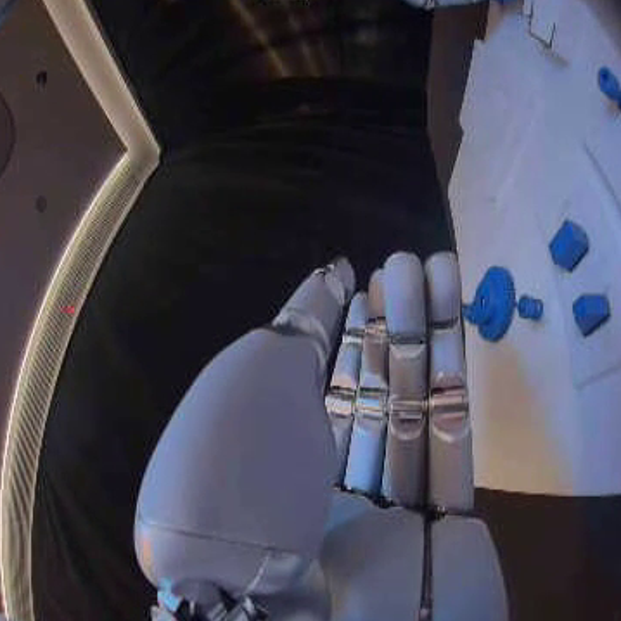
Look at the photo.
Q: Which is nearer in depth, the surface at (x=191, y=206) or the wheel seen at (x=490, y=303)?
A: the wheel seen at (x=490, y=303)
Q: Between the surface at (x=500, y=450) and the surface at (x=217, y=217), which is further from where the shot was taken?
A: the surface at (x=217, y=217)
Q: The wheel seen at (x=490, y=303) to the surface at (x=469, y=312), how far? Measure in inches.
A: 1.8 inches
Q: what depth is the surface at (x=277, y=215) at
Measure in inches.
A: 32.9 inches
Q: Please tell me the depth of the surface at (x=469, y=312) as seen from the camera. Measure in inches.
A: 8.8 inches
